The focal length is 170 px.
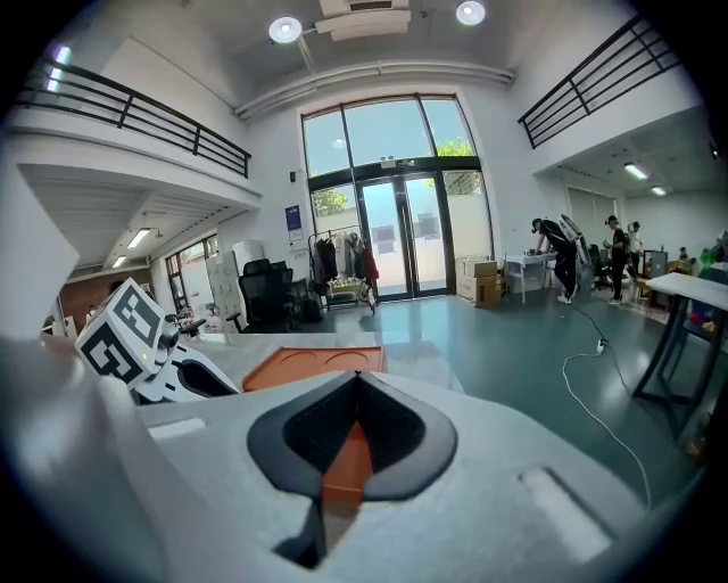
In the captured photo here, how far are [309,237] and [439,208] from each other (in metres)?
2.443

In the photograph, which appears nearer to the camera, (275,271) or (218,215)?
(275,271)

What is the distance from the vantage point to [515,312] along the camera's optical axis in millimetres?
1876

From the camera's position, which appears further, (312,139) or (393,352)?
(312,139)

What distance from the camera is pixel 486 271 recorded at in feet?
7.374

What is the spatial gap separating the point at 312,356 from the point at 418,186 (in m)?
3.434

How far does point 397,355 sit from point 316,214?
330.7 centimetres

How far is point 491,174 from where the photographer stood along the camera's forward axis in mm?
2358

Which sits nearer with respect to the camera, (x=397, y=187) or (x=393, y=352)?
(x=393, y=352)

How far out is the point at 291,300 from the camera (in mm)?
2489

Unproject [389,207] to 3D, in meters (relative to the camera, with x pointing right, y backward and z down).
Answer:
(0.514, -2.972, -1.488)

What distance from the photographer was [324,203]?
3095 millimetres

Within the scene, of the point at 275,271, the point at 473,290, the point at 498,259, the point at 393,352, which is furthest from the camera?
the point at 498,259

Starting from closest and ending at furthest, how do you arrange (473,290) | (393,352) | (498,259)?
(393,352), (473,290), (498,259)

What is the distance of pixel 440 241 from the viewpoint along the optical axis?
2974 millimetres

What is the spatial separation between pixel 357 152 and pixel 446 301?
325.6 centimetres

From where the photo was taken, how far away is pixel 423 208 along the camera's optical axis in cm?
290.4

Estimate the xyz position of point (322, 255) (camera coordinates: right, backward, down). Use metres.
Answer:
(-0.655, -2.806, -0.552)

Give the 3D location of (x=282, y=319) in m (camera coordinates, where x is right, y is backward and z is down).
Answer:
(-0.850, -1.743, 0.332)

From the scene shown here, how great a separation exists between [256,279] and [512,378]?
2554mm

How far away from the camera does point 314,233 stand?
123.00 inches

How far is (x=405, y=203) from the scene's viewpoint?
9.589 feet

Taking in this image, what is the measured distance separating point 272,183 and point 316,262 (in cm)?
191.6
